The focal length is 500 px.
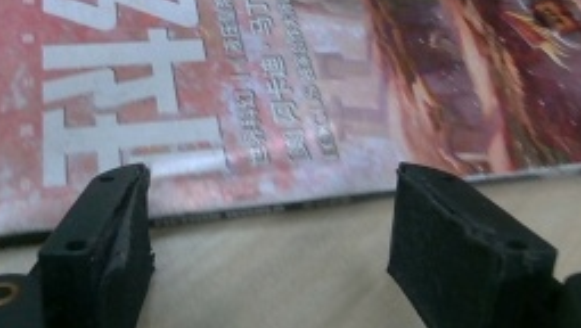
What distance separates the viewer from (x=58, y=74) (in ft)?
0.401

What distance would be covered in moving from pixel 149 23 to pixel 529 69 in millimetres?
113

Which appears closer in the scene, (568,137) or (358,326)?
(358,326)

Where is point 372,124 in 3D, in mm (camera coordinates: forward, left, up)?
(135, -21, 11)

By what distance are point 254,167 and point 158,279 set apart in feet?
0.117

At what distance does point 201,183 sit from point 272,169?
0.71 inches

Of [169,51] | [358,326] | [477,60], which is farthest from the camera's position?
[477,60]

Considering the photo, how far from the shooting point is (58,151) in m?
0.113

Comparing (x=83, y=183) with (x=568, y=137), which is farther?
(x=568, y=137)

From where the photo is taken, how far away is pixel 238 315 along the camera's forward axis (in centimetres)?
10.6

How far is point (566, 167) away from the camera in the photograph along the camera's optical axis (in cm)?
14.2

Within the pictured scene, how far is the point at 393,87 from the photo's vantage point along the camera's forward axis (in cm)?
14.2

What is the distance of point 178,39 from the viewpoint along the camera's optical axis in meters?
0.134

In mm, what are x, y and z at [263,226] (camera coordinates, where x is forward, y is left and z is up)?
(117, 7, -15)

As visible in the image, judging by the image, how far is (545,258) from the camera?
70 millimetres

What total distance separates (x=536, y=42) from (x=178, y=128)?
115 millimetres

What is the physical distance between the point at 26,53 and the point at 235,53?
0.056 m

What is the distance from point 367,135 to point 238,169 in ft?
0.119

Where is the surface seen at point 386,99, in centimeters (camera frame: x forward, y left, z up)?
(13.9, -2.6, 1.8)

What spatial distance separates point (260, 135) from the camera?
0.127m

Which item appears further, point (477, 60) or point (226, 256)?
point (477, 60)

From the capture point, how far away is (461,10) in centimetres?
16.2

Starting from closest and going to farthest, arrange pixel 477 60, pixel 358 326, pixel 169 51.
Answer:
pixel 358 326 → pixel 169 51 → pixel 477 60
